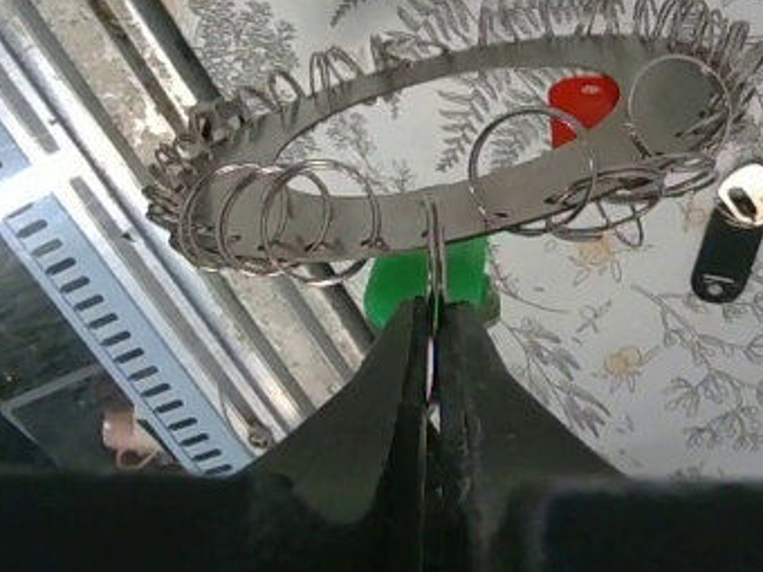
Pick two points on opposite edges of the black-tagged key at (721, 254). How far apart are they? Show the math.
Real size ≈ 2.1 cm
Endpoints: (701, 248), (752, 265)
Apparent size = √((752 − 701)² + (265 − 248)²) = 54 px
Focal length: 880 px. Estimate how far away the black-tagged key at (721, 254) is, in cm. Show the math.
Distance = focal length × real size / apparent size = 880 × 2.1 / 54 = 34.2 cm
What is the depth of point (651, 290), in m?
0.365
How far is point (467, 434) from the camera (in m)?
0.085
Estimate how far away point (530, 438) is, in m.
0.084
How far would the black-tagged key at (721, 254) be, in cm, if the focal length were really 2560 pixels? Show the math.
Distance = focal length × real size / apparent size = 2560 × 2.1 / 54 = 99.6 cm
